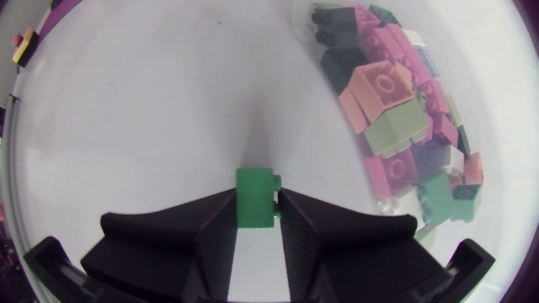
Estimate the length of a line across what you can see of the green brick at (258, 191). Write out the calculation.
Actual size ≈ 3.2 cm
Endpoints: (258, 167), (258, 227)
Size in pixels = 227 - 167 = 60 px
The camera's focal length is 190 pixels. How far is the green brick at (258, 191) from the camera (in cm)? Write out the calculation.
Depth = focal length × actual size / size in pixels = 190 × 3.2 / 60 = 10.1 cm
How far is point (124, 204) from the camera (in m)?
0.116
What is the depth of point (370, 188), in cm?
12.7
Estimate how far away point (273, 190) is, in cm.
9.8
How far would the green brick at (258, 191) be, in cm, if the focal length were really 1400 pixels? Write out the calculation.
Depth = focal length × actual size / size in pixels = 1400 × 3.2 / 60 = 74.7 cm
